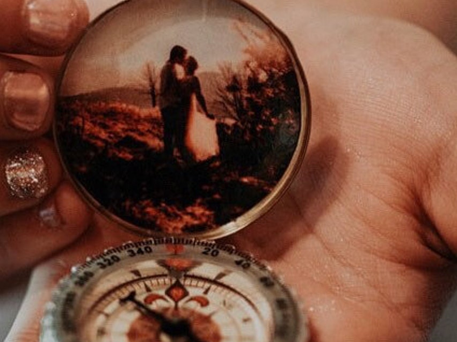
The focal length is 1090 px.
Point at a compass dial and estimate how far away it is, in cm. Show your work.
Location: (174, 339)
Endpoints: (43, 336), (305, 341)
Size in the image = sqrt((305 - 43)^2 + (341 - 336)^2) = 262 px
True size ≈ 4.6 cm
Distance from the camera = focal length * true size / size in the image = 1090 * 4.6 / 262 = 19.1 cm
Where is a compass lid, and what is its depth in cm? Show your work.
Location: (182, 112)
Endpoints: (56, 112), (309, 112)
Size in the image = 309 - 56 = 253 px
True size ≈ 5.0 cm
Distance from the camera = focal length * true size / size in the image = 1090 * 5.0 / 253 = 21.5 cm
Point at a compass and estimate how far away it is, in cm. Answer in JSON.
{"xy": [182, 194], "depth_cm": 21.8}
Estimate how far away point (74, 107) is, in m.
0.214
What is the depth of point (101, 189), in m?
0.218
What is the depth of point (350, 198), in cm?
21.9
